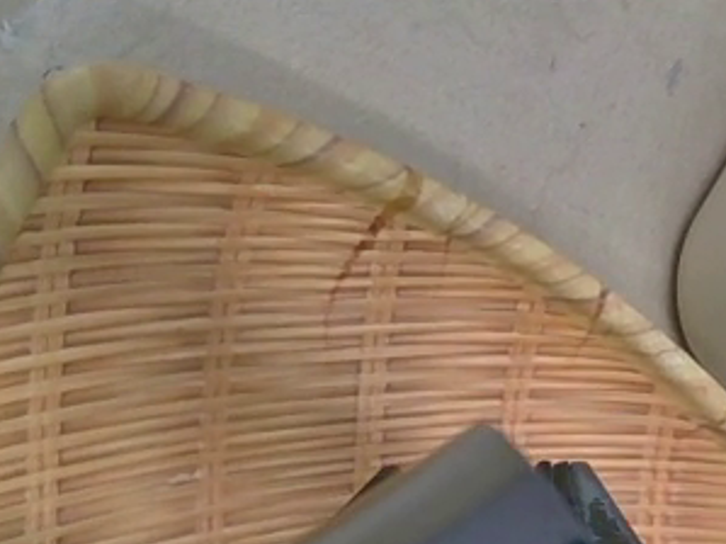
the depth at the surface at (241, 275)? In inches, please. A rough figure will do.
9 in

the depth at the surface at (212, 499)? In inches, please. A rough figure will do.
10 in

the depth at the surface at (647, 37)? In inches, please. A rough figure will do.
12 in

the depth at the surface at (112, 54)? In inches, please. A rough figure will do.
9 in

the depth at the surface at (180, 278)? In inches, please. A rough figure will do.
9 in

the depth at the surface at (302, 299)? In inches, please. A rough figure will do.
10 in

